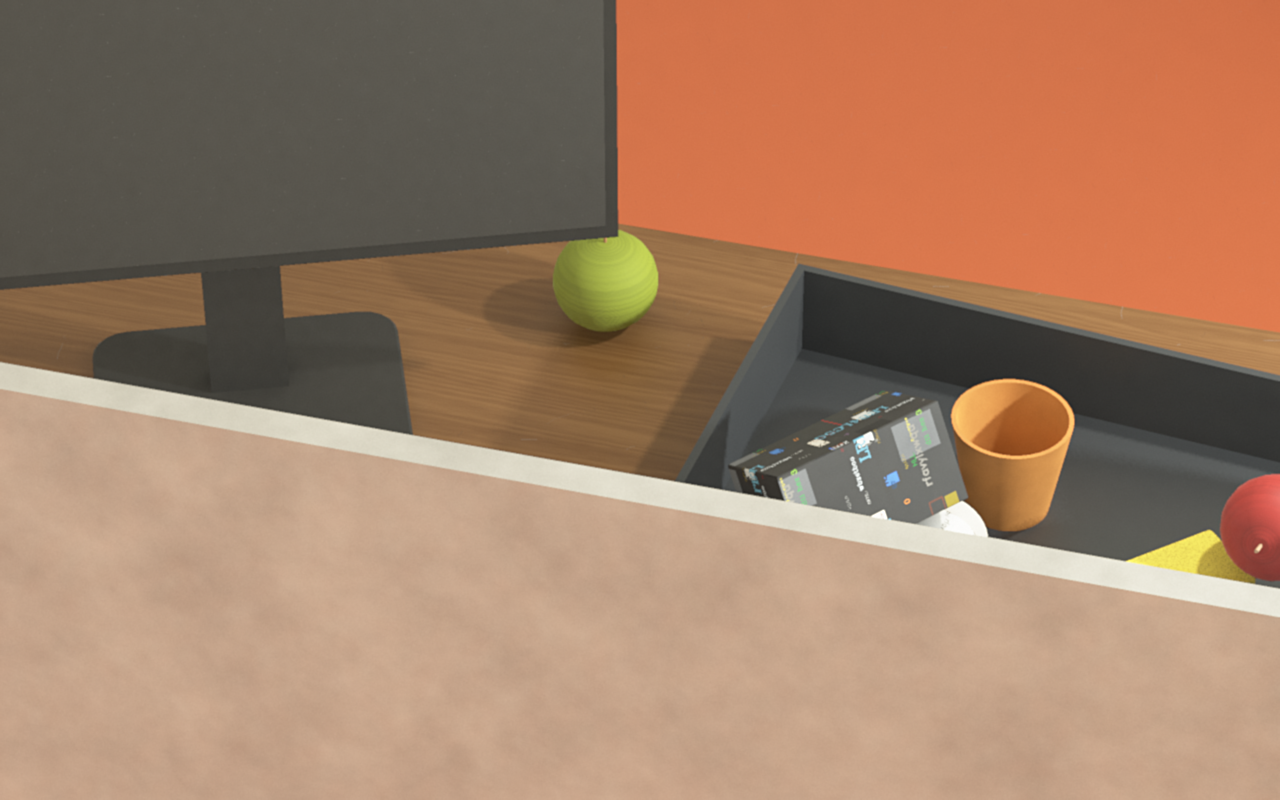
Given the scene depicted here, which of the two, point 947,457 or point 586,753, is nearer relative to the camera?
point 586,753

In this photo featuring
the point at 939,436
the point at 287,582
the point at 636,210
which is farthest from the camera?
the point at 636,210

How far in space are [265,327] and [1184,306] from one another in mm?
1579

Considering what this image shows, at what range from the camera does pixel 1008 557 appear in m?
2.072

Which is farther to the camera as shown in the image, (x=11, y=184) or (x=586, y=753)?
(x=11, y=184)

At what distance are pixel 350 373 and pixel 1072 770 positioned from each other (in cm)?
97.8

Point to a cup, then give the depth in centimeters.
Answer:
(1011,450), 290.6 centimeters

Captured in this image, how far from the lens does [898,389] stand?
299.2 centimetres

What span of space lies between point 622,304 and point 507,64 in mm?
256

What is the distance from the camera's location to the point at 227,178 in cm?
284.8

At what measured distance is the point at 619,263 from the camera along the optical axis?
3003mm

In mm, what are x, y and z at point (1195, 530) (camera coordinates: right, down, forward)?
(380, 89, 2876)

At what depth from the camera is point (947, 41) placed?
4.655m

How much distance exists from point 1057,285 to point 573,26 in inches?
62.80

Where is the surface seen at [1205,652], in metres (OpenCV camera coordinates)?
(0.278, 0.124, 2.066)

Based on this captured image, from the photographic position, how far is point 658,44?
4652 millimetres

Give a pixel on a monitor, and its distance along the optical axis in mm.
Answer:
(293, 167), 2850 mm

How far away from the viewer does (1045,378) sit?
9.713 feet

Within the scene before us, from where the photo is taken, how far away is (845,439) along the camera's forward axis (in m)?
2.737
